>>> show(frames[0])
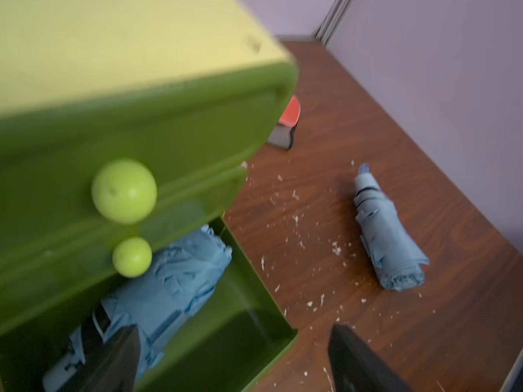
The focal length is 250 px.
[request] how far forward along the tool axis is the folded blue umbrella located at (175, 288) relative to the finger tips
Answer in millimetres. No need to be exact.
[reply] 79 millimetres.
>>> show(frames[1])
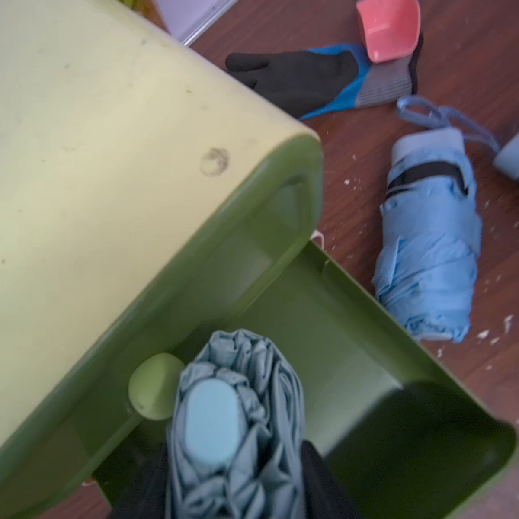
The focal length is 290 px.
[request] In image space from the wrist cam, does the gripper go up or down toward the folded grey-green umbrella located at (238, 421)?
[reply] Up.
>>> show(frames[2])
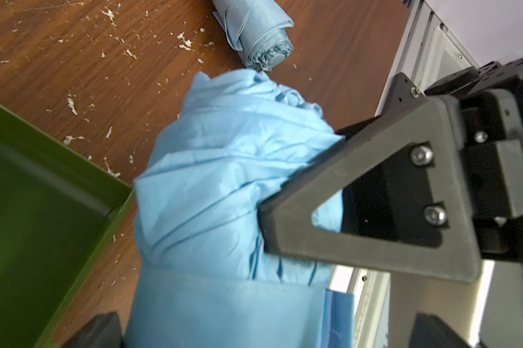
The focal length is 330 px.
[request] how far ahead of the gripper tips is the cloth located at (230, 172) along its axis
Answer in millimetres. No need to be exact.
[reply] 18 millimetres.
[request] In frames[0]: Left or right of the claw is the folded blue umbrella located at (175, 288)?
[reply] Left.
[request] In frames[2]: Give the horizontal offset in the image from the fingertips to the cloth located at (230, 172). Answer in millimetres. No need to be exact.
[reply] 9 millimetres to the left.
